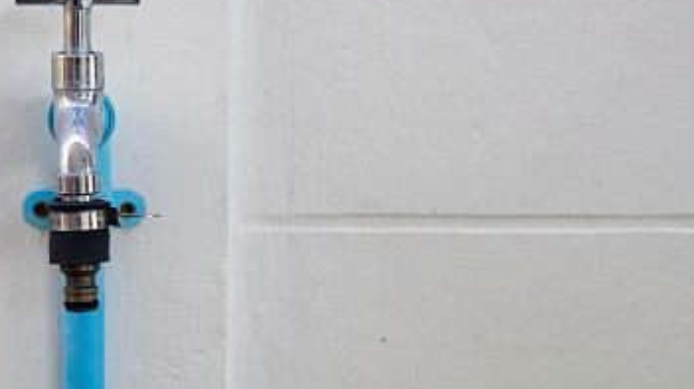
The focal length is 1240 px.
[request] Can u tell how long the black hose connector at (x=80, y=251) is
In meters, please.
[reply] 0.054 meters
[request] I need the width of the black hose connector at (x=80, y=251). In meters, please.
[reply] 0.028 meters
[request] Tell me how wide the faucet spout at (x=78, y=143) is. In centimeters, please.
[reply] 2.2 centimeters
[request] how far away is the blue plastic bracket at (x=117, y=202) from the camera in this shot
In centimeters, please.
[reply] 67.1 centimeters
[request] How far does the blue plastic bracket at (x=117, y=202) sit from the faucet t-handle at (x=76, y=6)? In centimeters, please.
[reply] 11.2 centimeters
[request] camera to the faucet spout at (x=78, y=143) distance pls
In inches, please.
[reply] 24.3 inches
